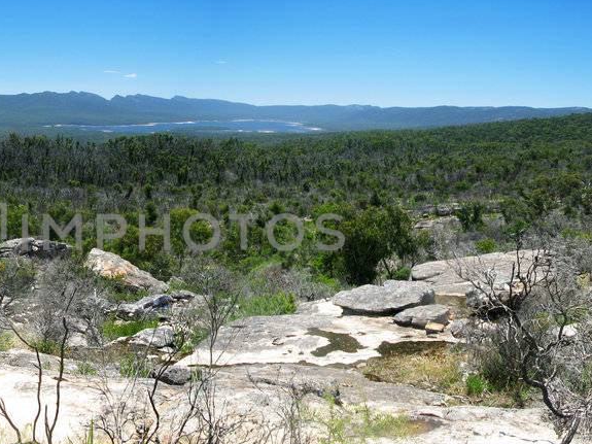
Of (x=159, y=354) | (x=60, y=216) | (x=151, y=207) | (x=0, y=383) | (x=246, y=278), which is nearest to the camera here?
(x=0, y=383)

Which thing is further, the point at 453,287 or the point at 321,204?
the point at 321,204

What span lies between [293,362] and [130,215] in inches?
956

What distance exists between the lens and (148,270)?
20919 millimetres

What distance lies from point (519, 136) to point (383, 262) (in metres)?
65.3

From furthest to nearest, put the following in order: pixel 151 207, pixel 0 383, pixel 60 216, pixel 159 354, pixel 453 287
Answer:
pixel 151 207
pixel 60 216
pixel 453 287
pixel 159 354
pixel 0 383

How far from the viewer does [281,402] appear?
497 centimetres

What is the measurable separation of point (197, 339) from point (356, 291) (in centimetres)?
347

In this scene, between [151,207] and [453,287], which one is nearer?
[453,287]

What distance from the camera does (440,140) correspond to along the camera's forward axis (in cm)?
7816

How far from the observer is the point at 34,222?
27361 mm

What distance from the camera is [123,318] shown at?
1167 cm

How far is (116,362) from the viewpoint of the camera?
23.2 feet

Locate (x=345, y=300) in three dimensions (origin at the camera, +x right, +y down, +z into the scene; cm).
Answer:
(62, 107, 1117)

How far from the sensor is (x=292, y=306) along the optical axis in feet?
40.2

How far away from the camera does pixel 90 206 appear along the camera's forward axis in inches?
1392

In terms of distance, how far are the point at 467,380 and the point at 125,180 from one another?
45.2 meters

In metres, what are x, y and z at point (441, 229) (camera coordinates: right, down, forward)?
(4.62, 0.25, 28.15)

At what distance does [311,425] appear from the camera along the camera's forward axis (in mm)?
4442

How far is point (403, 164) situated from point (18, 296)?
47368 mm

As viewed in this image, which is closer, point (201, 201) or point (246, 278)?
point (246, 278)

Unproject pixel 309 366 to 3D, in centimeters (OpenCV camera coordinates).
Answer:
(10, 136, 763)

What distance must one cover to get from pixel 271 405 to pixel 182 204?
34.3 m
